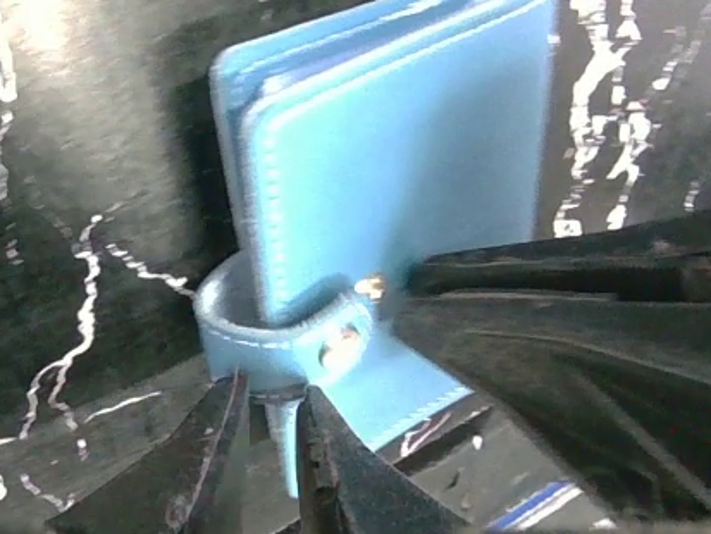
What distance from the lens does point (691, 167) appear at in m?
0.251

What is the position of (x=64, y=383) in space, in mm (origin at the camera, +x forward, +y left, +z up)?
(141, 58, -23)

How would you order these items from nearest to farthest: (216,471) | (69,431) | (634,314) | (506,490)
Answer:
(216,471)
(634,314)
(69,431)
(506,490)

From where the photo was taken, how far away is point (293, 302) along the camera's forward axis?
0.454ft

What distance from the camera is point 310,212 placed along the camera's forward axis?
0.428 ft

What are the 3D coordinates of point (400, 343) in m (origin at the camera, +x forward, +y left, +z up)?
(0.168, -0.010, -0.017)

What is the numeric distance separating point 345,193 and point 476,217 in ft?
0.143

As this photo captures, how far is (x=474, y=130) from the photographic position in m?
0.152

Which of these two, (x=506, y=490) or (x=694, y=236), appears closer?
(x=694, y=236)

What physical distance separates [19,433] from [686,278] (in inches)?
4.97

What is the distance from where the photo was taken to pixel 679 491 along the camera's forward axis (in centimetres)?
14.1

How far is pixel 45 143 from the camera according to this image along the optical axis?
0.117m

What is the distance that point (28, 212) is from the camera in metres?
0.120

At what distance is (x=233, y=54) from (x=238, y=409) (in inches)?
2.32

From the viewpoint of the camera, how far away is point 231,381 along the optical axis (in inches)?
5.30

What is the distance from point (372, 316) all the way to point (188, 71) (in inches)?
2.41

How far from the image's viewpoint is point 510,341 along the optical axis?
140 millimetres

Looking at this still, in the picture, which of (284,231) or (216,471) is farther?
(284,231)

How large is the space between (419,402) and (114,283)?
0.084 meters

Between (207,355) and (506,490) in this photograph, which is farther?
(506,490)

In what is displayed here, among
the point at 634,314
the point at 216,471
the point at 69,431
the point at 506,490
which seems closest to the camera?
the point at 216,471

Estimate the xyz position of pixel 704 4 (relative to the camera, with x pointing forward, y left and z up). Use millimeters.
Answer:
(211, -92, 70)

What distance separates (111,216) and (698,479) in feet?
0.367
